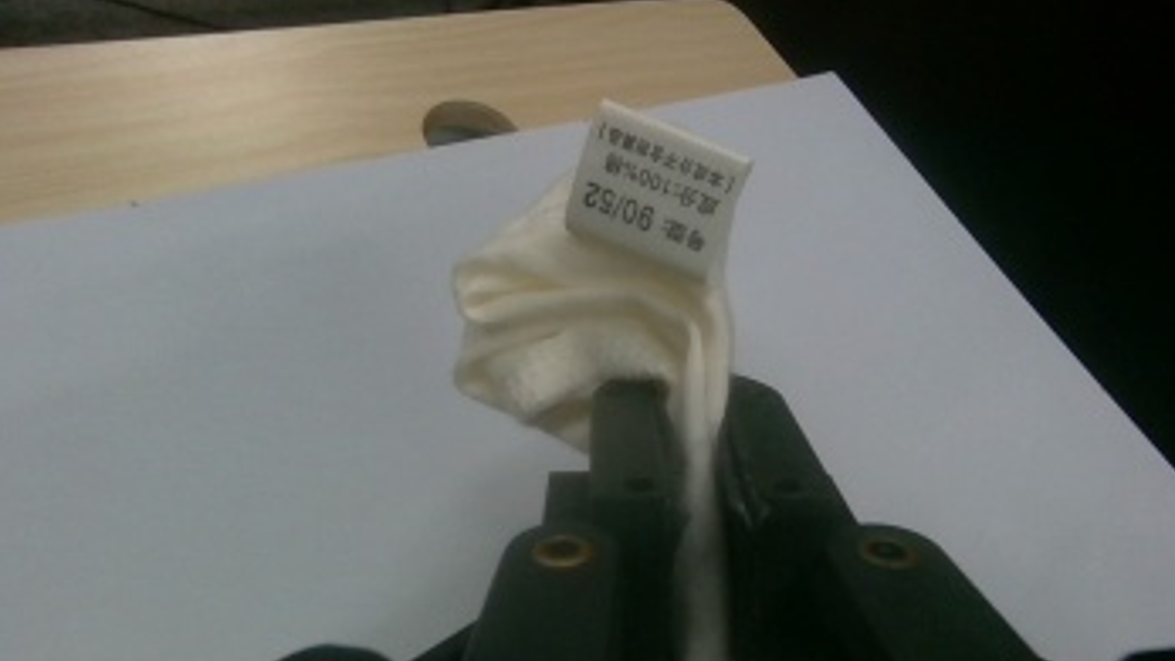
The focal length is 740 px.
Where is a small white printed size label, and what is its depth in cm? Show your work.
Location: (658, 181)
Endpoints: (581, 162), (730, 217)
Apparent size = √((730 - 581)² + (217 - 162)²) = 159 px
Actual size ≈ 2.3 cm
Depth = focal length · actual size / apparent size = 740 · 2.3 / 159 = 10.7 cm
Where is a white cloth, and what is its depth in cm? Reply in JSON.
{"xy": [584, 316], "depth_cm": 11.2}
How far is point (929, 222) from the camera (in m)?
0.422
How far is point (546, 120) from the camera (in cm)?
38.2
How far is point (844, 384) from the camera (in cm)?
33.8
